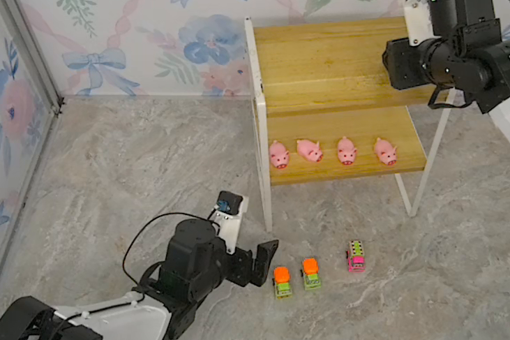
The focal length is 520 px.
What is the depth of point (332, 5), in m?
1.072
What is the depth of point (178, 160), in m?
1.114
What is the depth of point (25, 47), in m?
1.106
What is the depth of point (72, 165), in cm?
111.0
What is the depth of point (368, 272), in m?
0.957
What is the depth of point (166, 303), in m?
0.675
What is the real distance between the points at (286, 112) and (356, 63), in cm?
15.1
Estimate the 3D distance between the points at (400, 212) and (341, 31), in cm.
39.1
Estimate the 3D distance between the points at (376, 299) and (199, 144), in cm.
49.5
